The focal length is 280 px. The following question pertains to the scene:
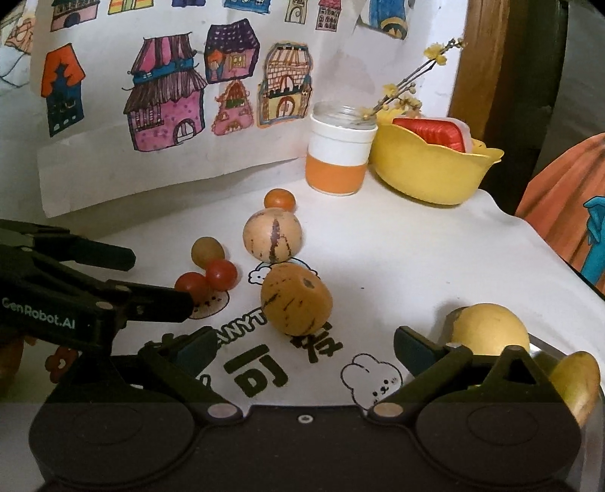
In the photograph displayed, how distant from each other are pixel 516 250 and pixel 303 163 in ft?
1.072

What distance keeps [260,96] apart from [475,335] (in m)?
0.294

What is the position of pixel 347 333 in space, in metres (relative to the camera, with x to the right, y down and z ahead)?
(0.029, 0.051, 0.196)

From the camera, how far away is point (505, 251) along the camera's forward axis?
30.8cm

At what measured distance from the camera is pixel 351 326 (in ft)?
0.659

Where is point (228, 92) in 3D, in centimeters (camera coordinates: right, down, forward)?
(-7.6, -16.5, 23.4)

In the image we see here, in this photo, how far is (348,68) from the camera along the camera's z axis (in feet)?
1.045

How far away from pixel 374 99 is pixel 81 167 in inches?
16.07

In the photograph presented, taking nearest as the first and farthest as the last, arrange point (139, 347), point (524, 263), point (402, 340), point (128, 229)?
point (402, 340) < point (139, 347) < point (128, 229) < point (524, 263)

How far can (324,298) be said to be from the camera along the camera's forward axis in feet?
0.570

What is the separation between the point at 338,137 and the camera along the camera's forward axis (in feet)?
0.976

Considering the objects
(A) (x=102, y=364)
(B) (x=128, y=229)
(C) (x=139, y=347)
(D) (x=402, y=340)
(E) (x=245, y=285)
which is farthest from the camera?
(B) (x=128, y=229)

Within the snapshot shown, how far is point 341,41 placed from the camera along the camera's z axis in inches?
11.16

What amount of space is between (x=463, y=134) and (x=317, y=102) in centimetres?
18.9

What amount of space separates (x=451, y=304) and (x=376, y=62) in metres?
0.359

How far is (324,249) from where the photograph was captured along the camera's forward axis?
0.874 ft

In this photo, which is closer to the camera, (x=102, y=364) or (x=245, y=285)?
(x=102, y=364)

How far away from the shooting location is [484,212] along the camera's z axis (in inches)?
15.27

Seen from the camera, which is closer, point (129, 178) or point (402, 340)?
point (402, 340)

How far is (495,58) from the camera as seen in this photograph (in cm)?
30.2

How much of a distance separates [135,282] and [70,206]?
100 mm

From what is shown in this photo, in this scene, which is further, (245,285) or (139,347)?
(245,285)

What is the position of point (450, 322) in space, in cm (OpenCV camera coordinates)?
(11.5, 4.9, 20.1)
